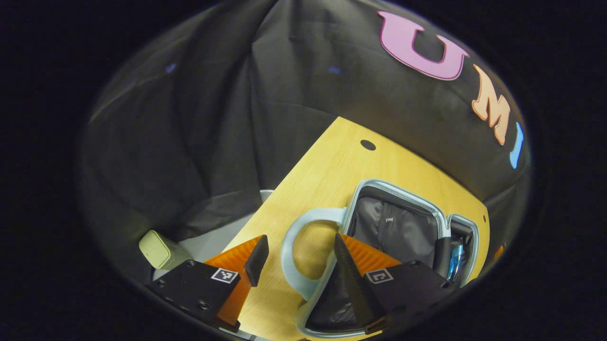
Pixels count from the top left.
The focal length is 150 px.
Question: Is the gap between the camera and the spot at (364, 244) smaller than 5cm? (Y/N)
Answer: N.

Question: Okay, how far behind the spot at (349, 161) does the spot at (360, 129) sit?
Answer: Approx. 11.9cm.

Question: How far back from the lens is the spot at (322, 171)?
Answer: Approx. 29.5cm.

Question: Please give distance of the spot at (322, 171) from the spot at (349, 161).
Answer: Approx. 7.7cm.

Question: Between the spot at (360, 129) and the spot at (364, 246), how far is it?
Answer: Approx. 43.0cm.

